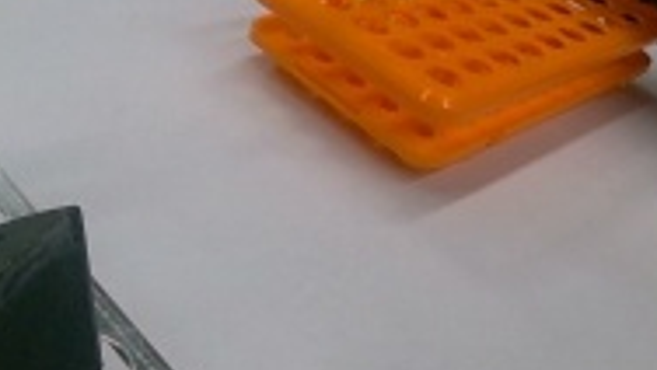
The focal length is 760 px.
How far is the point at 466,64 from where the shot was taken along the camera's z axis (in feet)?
1.12

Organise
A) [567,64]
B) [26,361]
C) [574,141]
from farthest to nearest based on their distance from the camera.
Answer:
1. [574,141]
2. [567,64]
3. [26,361]

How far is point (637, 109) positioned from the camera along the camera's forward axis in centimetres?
45.5

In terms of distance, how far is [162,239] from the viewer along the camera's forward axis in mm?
277

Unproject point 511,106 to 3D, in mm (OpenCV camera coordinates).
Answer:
(91, -38, 370)

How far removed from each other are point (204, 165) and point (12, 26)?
0.414 feet

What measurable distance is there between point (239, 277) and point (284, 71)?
0.15 metres

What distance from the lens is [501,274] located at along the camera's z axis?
30.3 centimetres

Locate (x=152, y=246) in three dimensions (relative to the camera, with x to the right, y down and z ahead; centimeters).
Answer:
(-6.2, 2.2, 27.4)

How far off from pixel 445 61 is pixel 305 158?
75 mm

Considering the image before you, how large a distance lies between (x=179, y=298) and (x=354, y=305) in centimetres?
6.1

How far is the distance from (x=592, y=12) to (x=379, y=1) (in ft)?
0.46

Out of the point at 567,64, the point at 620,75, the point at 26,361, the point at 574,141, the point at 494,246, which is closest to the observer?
the point at 26,361

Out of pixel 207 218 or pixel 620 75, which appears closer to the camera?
pixel 207 218

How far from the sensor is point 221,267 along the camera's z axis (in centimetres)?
27.3

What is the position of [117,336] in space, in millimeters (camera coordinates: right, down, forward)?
(-40, 29, 148)

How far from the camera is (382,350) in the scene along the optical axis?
0.26 m

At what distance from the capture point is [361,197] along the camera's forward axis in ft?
1.06

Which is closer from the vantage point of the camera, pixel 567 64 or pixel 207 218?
pixel 207 218

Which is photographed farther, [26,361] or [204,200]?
[204,200]

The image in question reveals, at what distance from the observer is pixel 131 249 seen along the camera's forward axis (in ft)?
0.88

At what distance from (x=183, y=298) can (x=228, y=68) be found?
0.16 metres

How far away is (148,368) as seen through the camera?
0.14 metres
